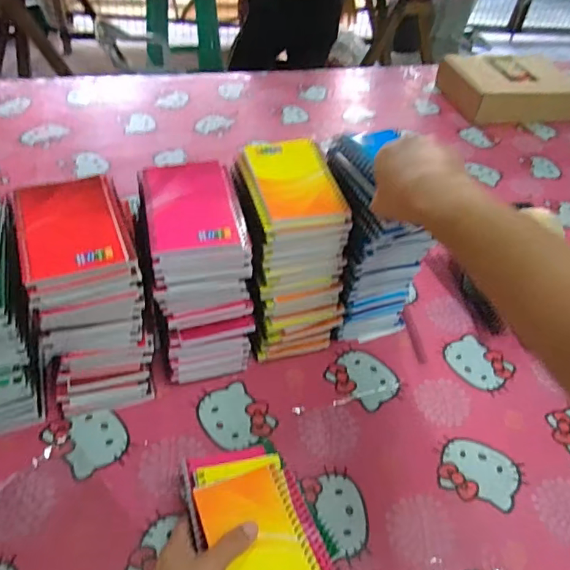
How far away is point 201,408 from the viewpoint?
0.541 metres

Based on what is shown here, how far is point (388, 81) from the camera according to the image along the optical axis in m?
1.186

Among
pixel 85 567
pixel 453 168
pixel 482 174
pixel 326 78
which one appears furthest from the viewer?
pixel 326 78

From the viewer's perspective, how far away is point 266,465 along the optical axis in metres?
0.449

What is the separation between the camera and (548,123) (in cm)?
110.4

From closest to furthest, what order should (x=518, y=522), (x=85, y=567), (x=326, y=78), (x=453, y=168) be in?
(x=453, y=168), (x=85, y=567), (x=518, y=522), (x=326, y=78)

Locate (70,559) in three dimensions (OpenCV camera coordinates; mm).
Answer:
(-193, 247, 430)

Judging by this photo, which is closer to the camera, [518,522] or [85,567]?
[85,567]

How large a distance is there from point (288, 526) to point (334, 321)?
242 millimetres

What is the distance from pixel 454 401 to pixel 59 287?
1.488 feet

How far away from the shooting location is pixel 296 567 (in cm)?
39.5

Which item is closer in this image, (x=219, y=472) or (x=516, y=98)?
(x=219, y=472)

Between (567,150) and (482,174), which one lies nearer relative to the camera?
(482,174)

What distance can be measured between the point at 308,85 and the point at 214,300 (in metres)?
0.829

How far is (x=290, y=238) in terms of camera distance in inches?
18.32

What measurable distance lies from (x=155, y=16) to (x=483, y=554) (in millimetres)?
2814

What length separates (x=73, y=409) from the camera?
51.0 cm

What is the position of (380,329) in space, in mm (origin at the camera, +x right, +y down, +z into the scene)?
(127, 59, 633)

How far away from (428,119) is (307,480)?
34.48 inches

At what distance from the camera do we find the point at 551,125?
3.636 feet

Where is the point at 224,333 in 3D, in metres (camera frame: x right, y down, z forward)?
(-0.066, 0.054, 0.525)

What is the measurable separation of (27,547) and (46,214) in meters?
0.303

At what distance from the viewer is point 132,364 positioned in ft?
1.662
